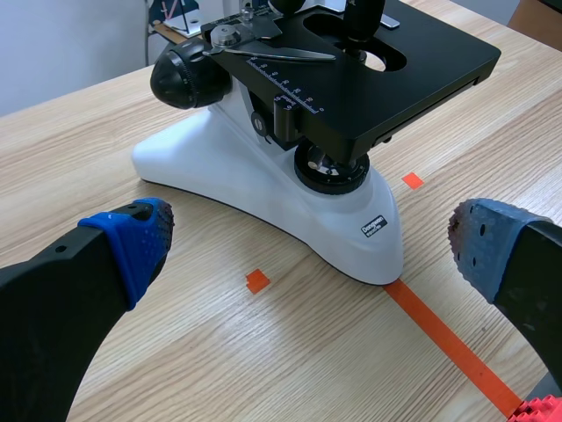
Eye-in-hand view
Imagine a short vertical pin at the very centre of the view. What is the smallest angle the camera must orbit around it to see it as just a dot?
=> 36 deg
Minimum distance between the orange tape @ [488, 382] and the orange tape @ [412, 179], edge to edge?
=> 12.2 cm
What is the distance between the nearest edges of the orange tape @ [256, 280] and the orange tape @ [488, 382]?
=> 10.5 cm
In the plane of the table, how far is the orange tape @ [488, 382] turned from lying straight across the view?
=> 53 deg
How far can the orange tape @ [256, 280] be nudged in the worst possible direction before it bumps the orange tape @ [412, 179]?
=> 19.6 cm
